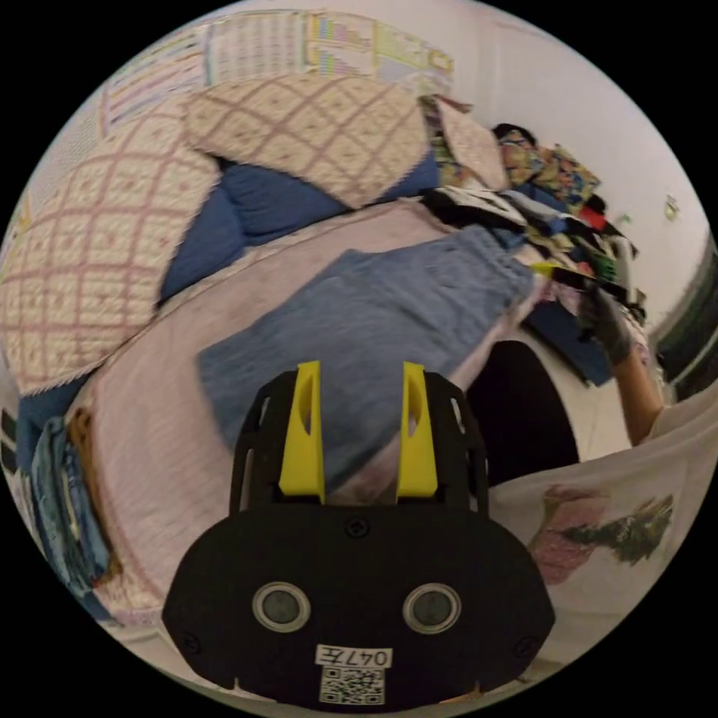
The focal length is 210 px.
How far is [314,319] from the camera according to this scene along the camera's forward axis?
16.76 inches

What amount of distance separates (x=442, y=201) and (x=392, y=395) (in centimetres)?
77.0

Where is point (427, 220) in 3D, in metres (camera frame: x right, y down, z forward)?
(0.270, -0.549, 0.713)

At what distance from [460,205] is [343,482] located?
88.3 cm

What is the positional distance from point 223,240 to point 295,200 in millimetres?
268

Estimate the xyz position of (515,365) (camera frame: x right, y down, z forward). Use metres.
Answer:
(0.353, 0.011, 0.403)

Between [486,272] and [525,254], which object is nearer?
[486,272]

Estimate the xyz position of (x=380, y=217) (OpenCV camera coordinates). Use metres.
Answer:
(0.087, -0.564, 0.737)

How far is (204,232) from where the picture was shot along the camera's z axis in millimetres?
460

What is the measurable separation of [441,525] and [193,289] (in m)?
0.751

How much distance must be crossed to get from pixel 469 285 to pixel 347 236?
41.6cm

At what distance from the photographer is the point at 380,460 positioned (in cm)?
29.0

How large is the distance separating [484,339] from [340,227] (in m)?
0.603

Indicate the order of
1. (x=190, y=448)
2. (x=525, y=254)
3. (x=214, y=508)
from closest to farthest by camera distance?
1. (x=214, y=508)
2. (x=190, y=448)
3. (x=525, y=254)

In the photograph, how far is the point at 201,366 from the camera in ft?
1.213

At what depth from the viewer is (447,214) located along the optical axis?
0.651 m

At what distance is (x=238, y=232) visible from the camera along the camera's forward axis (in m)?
0.561

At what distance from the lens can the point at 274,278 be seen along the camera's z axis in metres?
0.524

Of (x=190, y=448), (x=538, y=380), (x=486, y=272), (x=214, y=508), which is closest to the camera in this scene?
(x=214, y=508)

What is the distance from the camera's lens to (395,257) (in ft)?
1.779

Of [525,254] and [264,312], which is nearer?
[264,312]

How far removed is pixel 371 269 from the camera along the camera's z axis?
517 millimetres

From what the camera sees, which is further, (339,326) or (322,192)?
(322,192)
